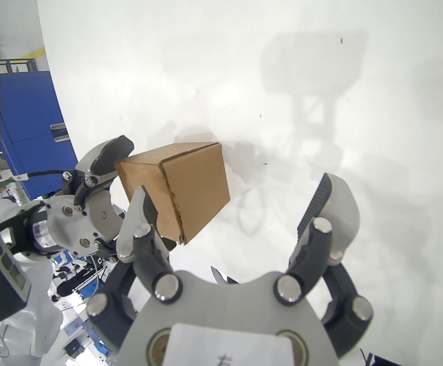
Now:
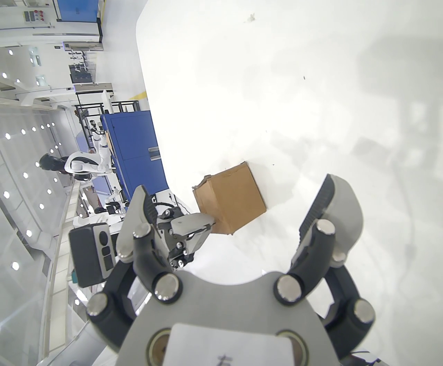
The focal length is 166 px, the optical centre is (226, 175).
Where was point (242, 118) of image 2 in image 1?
[218, 87]
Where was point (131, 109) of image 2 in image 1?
[24, 69]
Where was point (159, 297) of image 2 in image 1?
on the gripper
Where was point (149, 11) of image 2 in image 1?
out of view
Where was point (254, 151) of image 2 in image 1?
[234, 140]
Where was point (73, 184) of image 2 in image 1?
out of view
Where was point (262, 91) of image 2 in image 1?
[260, 44]
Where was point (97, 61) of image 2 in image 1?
out of view
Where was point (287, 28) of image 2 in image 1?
out of view
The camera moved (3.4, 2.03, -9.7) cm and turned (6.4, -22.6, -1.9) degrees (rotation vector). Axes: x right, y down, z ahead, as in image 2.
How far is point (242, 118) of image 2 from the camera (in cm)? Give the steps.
In image 1: (218, 87)
Lens distortion: small
Corrected for the turn = (218, 87) rotated by (-6.4, 22.6, 1.9) degrees = (287, 106)
Disparity in x = 287 - 242 = 45 px
Pixels from centre = 287 - 226 = 61 px
Depth = (focal length * move right - pixels from centre * move ahead) / disparity = (166 * 3.4 - 61 * (-9.7)) / 45 = (564.4 - (-591.7)) / 45 = 1156.1 / 45 = 25.7 cm
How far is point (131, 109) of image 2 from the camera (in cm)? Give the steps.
In image 1: (24, 69)
Lens distortion: too large to triangulate
Estimated depth: about 349.3 cm
